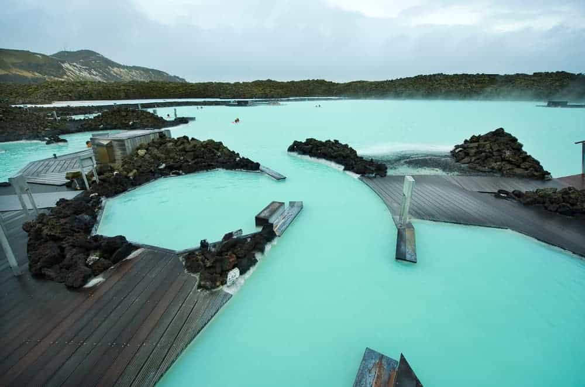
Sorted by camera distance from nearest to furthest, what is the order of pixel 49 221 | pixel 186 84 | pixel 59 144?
1. pixel 49 221
2. pixel 59 144
3. pixel 186 84

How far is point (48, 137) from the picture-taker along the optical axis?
42.8 feet

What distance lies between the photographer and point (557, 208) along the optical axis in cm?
525

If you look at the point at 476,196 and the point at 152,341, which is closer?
the point at 152,341

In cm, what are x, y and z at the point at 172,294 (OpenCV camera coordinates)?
(-144, 121, 317)

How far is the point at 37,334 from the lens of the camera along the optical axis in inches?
103

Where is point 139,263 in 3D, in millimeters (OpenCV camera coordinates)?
(-2155, 989, 3705)

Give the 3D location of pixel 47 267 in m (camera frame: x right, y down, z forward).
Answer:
(-3.22, 0.97, 3.45)

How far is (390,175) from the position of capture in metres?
7.82

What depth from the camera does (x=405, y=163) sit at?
9.30 meters

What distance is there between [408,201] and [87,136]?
16.5 metres

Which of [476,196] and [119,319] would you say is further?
[476,196]

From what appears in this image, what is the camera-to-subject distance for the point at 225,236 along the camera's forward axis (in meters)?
4.29

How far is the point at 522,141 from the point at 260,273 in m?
16.3

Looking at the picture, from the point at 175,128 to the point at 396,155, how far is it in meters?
13.0

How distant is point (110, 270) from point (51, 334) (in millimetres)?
1035

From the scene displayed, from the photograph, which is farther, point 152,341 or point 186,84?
point 186,84

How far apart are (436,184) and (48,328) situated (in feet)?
25.8

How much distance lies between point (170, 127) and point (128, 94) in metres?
23.8

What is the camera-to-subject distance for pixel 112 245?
382 centimetres

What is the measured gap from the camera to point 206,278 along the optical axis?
133 inches

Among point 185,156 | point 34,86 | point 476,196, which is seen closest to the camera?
point 476,196

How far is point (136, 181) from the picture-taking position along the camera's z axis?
22.7 ft
